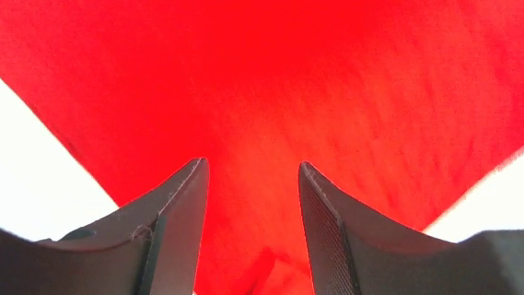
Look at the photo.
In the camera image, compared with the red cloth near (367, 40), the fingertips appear lower.
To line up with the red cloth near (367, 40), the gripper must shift right.
